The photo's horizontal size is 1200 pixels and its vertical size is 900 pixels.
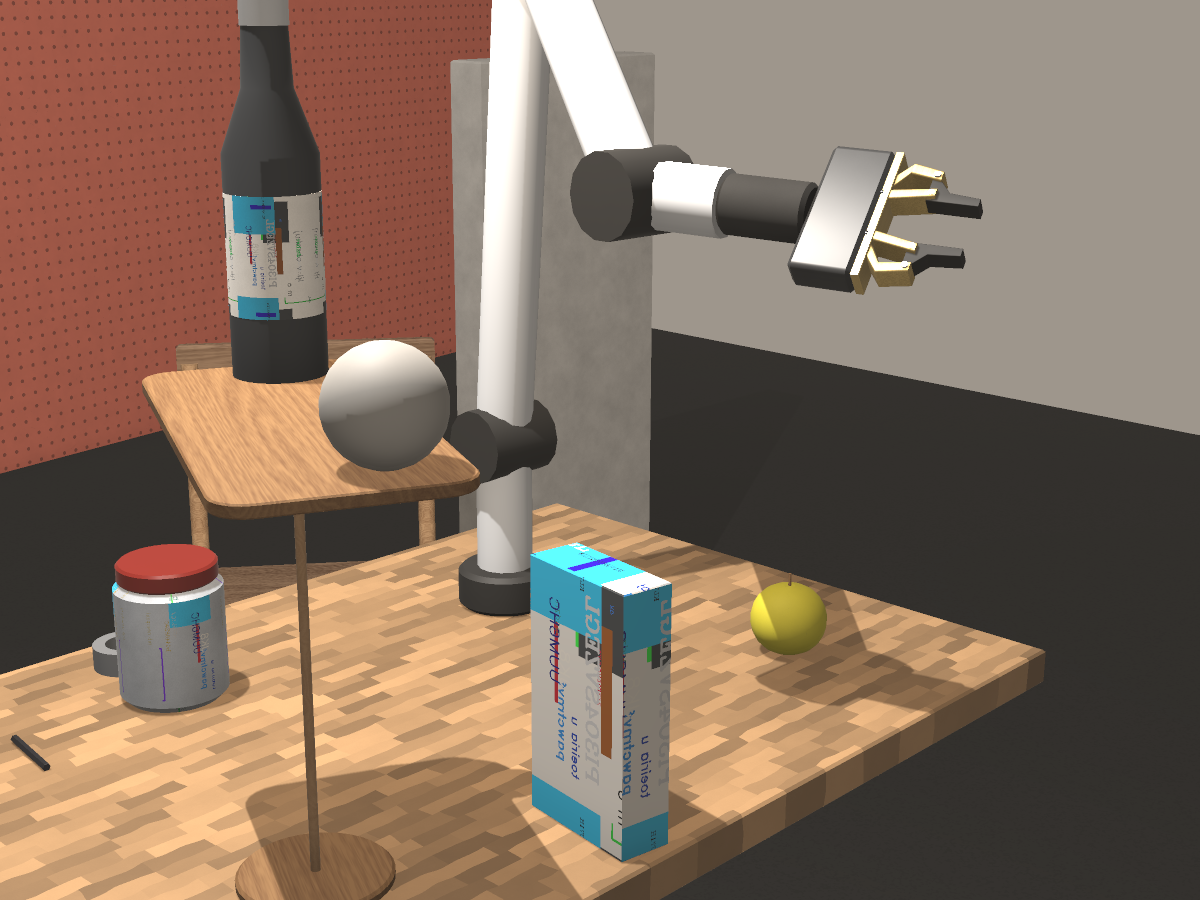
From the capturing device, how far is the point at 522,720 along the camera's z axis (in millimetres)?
1280

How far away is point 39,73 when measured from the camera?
193.59 inches

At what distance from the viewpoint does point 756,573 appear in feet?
5.21

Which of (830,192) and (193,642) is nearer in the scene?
(830,192)

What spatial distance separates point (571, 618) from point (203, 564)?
1.141ft

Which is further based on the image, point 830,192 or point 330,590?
point 330,590

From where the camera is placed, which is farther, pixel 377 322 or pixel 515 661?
pixel 377 322

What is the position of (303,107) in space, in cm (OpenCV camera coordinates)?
(-99.6, -115.0, 576.3)

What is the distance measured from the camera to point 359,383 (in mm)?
844

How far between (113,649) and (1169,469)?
4281 mm

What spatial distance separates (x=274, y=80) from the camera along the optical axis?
102.4 cm

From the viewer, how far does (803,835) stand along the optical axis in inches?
116.98

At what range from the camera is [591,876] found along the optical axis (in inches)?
41.82

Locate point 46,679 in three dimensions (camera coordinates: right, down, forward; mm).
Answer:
(-435, 180, 1349)

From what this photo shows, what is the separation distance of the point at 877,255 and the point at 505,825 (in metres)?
0.45

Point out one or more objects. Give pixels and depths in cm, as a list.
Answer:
- bottle [272,212]: 103.0 cm
- ball [384,405]: 84.2 cm

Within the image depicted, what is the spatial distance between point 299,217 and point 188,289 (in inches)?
181.57

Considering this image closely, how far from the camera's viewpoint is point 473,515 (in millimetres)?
3304
